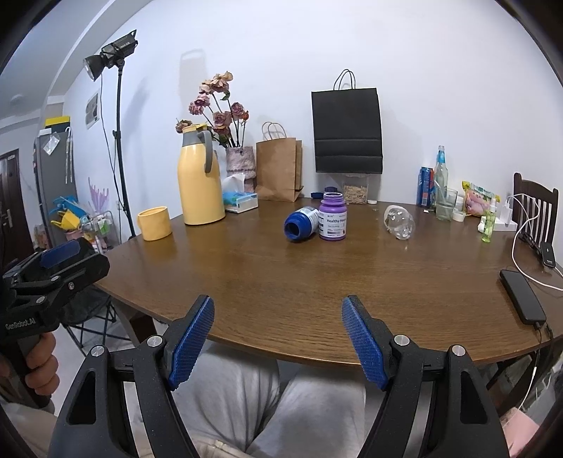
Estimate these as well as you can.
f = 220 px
If I tell someone standing where the camera is to look right of the purple bottle at (x=333, y=210) to find the yellow jug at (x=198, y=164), is that correct advice? -> no
From the camera's view, which of the two is not the leftmost: the purple bottle at (x=333, y=210) or the yellow jug? -> the purple bottle
